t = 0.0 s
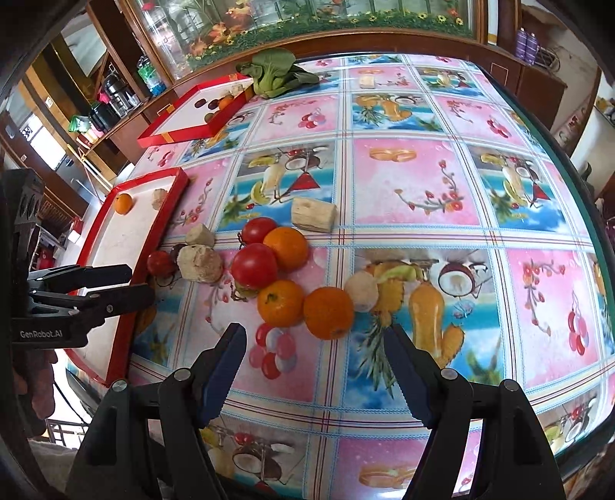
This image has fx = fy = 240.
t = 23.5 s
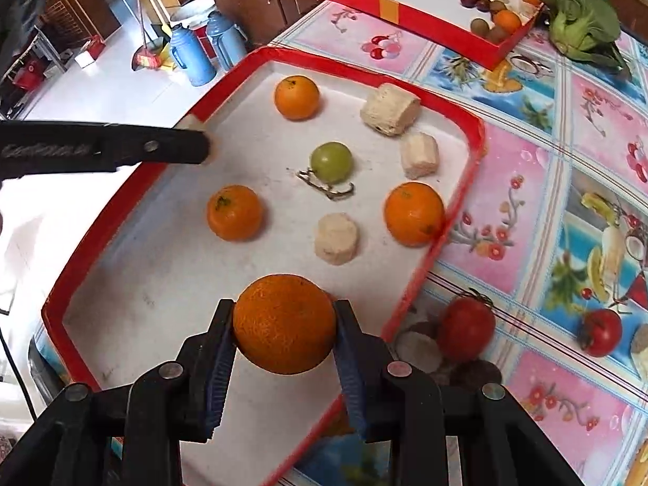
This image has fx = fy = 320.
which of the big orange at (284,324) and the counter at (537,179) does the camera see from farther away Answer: Probably the counter.
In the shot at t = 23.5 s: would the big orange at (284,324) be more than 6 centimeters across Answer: no
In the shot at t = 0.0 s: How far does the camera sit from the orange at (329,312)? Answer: 14.7 centimeters, roughly.
